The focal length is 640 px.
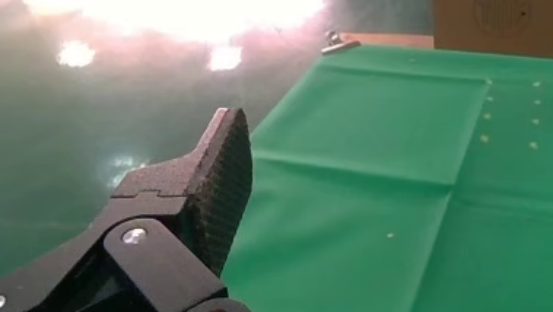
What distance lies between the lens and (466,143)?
0.868m

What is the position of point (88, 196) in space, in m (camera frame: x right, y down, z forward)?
(-0.538, 0.111, 2.051)

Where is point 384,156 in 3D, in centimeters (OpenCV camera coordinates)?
(14.9, 0.1, 86.9)

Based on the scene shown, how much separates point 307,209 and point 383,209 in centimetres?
9.4

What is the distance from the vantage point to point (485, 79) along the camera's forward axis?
988 millimetres

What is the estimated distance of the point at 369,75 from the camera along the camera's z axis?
3.387 feet

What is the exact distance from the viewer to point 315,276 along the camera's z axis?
0.725m

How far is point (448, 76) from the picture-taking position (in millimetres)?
1005

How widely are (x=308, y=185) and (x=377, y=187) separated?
8.9 centimetres

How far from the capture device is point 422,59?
105.4 cm

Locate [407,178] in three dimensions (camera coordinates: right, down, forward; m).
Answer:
(0.174, 0.030, 0.830)

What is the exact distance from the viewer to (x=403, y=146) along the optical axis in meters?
0.883

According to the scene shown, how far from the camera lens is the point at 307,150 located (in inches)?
35.44

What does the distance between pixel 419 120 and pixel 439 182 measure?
0.143 m

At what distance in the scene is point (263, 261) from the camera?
0.753 metres
